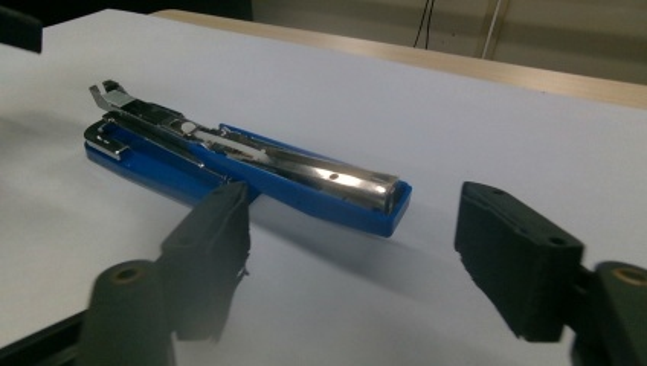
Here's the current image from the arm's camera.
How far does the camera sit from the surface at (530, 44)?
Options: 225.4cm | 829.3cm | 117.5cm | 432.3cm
117.5cm
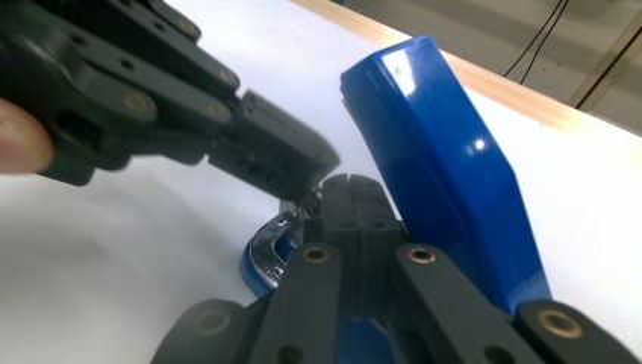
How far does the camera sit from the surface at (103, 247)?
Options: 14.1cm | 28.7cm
14.1cm
